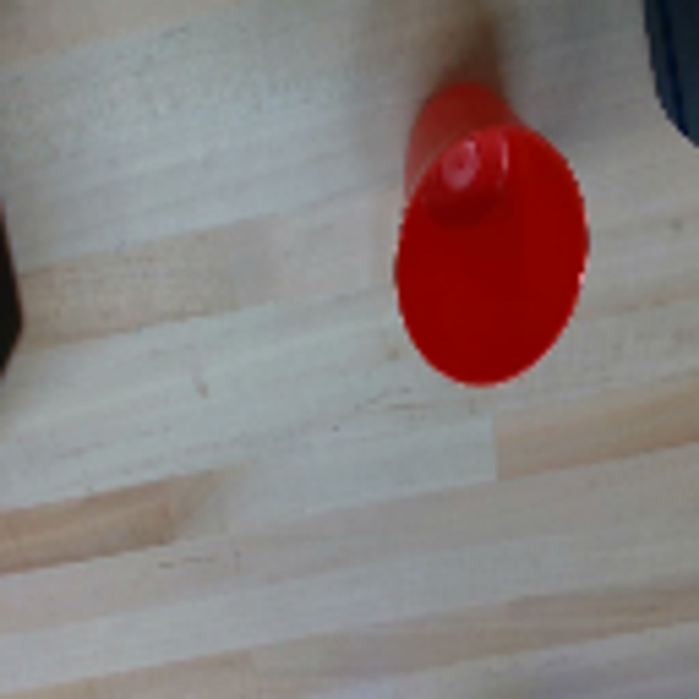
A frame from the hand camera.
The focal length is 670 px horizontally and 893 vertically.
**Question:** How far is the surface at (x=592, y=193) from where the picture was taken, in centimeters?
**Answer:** Around 34.5 cm.

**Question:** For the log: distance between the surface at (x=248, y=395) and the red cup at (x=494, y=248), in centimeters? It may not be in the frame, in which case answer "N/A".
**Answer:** Approximately 14.8 cm.

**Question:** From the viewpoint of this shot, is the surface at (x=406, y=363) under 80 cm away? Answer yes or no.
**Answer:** yes

